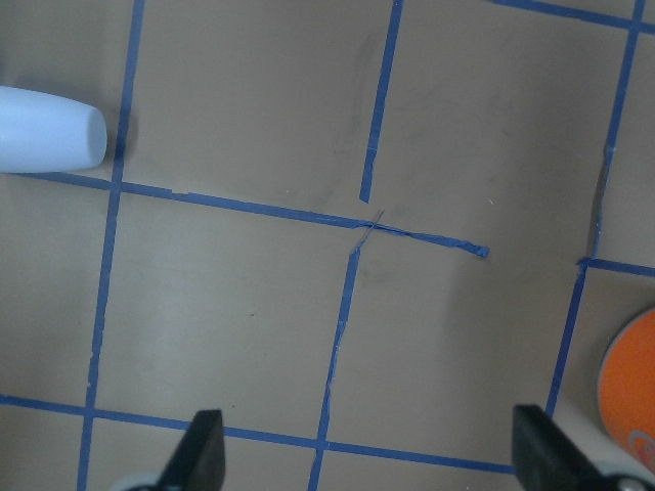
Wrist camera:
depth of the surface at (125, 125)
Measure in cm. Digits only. 46.2
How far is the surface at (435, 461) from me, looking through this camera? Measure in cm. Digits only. 51.0
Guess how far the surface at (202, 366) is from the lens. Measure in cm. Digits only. 49.1
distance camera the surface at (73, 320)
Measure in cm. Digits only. 48.1
